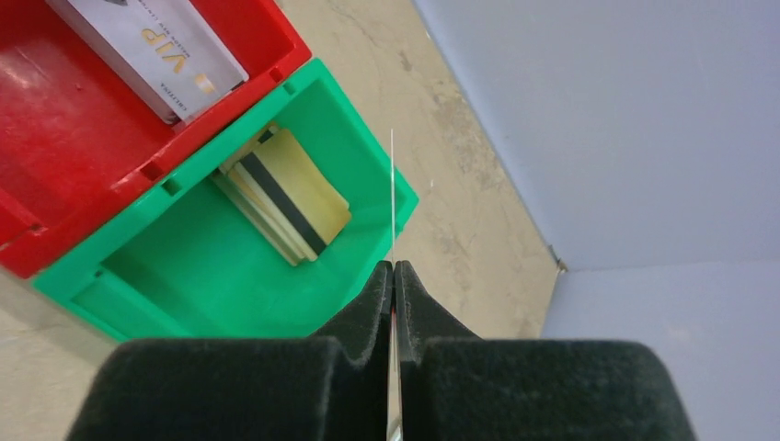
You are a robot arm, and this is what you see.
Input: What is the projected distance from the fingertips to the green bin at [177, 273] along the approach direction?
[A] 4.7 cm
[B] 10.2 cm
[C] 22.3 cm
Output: [A]
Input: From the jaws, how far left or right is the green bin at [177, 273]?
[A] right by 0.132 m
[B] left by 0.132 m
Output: [B]
